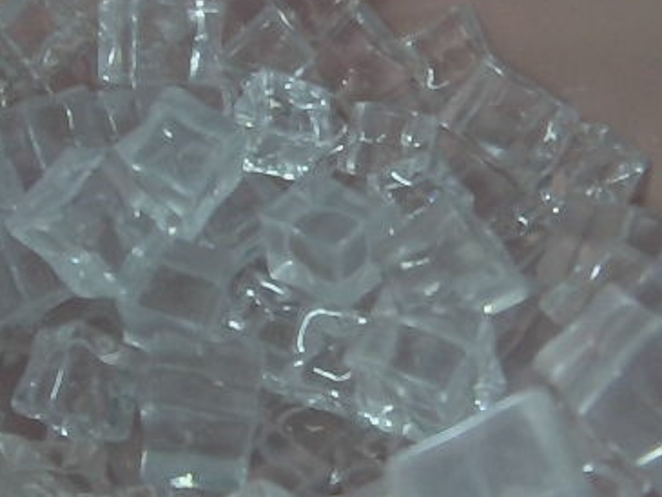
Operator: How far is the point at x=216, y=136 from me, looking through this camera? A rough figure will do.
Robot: ~18 cm
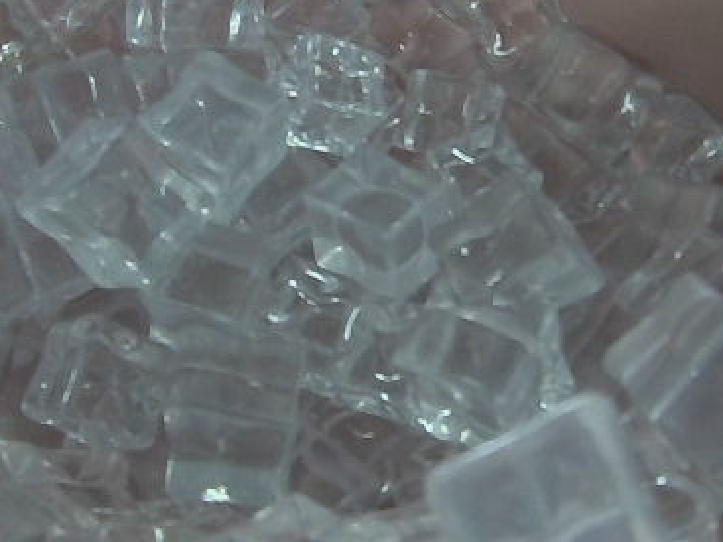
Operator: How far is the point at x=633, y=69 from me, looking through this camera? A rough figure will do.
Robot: ~20 cm
